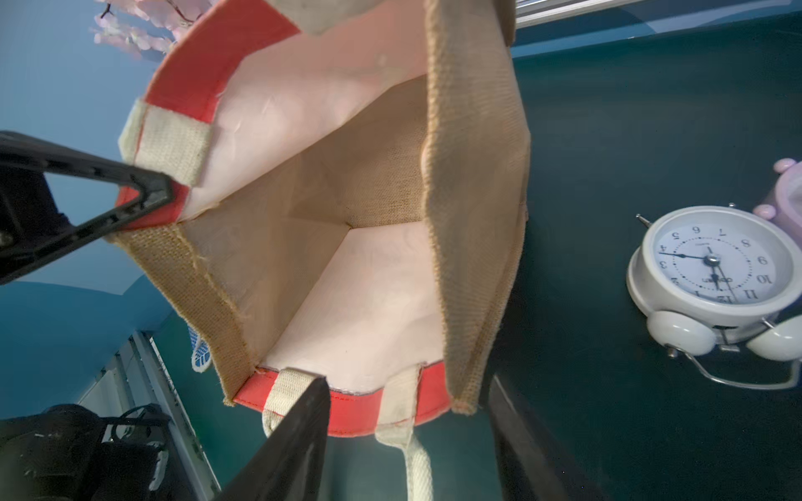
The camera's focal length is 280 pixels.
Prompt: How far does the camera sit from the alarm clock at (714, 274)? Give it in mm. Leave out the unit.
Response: 186

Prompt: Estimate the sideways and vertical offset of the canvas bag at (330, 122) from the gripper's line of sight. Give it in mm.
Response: left by 54, up by 72

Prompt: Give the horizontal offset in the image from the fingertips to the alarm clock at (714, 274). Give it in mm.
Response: right by 204

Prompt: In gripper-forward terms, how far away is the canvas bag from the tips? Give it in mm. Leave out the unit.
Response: 146

